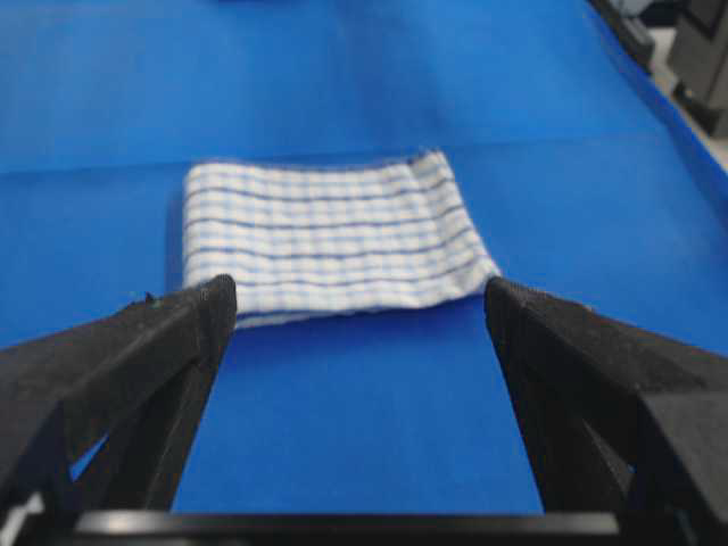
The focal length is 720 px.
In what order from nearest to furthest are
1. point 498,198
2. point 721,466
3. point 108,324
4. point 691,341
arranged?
point 721,466
point 108,324
point 691,341
point 498,198

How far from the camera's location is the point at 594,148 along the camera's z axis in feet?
1.80

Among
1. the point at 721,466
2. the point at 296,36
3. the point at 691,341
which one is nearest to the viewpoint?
the point at 721,466

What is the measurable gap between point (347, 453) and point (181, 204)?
22.0 centimetres

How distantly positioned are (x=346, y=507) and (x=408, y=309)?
0.13 metres

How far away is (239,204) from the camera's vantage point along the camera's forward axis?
462 mm

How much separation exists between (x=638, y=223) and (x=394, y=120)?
0.20 meters

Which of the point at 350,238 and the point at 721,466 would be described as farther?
the point at 350,238

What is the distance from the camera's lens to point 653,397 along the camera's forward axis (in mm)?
91

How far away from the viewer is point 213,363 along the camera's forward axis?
0.15 metres

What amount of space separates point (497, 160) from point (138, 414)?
0.44m

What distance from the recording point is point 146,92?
0.59 metres

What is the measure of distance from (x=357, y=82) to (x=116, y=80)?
0.20 m

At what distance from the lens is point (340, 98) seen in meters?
0.59

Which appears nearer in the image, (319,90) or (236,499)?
(236,499)

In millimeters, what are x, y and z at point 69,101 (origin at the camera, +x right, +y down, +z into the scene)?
(-225, -134, 579)

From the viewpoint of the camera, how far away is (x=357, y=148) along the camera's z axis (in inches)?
21.33

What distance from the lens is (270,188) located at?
482 millimetres

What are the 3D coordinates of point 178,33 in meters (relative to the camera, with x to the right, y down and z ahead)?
(-0.158, -0.215, 0.661)

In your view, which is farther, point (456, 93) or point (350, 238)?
point (456, 93)

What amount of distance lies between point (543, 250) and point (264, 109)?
0.822 feet

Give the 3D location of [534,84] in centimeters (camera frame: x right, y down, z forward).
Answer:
(15.5, -15.6, 61.4)

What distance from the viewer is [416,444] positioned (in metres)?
0.36
